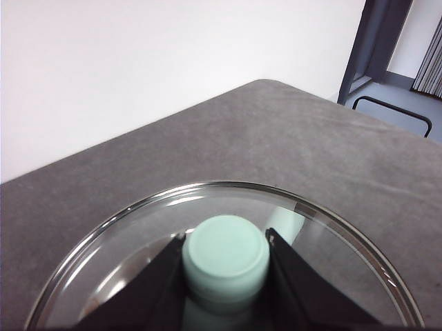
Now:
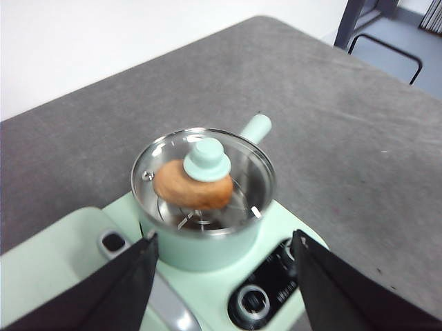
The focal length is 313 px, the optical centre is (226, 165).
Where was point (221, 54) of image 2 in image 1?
[222, 119]
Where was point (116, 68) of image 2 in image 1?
[95, 139]
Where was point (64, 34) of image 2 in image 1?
[25, 100]
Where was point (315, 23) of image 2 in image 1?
[317, 87]
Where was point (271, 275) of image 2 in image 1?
out of view
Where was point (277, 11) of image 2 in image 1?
[279, 74]
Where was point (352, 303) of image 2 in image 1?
on the gripper
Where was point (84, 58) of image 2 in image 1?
[52, 129]
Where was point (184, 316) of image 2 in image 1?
out of view
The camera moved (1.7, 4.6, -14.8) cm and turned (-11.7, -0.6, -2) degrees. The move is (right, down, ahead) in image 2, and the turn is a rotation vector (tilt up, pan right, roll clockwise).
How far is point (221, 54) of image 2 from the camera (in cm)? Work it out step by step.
In image 1: (222, 119)
Lens distortion: small
Without the rotation = (222, 119) rotated by (11.7, 0.6, 2) degrees = (228, 51)
Parallax in x = 228 − 221 = 7 px, too small to triangulate
Depth ≈ 77.8 cm
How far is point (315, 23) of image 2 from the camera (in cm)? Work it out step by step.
In image 1: (317, 87)
Lens distortion: small
Without the rotation = (317, 87) rotated by (11.7, 0.6, 2) degrees = (332, 18)
Parallax in x = 332 − 315 = 17 px
Pixels from centre = 332 − 226 = 106 px
Depth = (focal length × move right − pixels from centre × move ahead) ÷ parallax = (313 × 1.7 − 106 × (-14.8)) ÷ 17 = (532.1 − (-1568.8)) ÷ 17 = 2100.9 ÷ 17 = 123.6 cm
